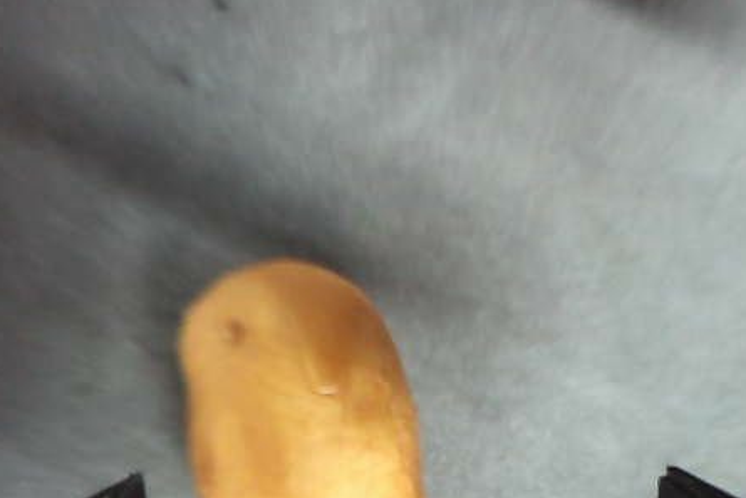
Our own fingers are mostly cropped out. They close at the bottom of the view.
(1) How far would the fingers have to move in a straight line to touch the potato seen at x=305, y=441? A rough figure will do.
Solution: I estimate 5 cm.
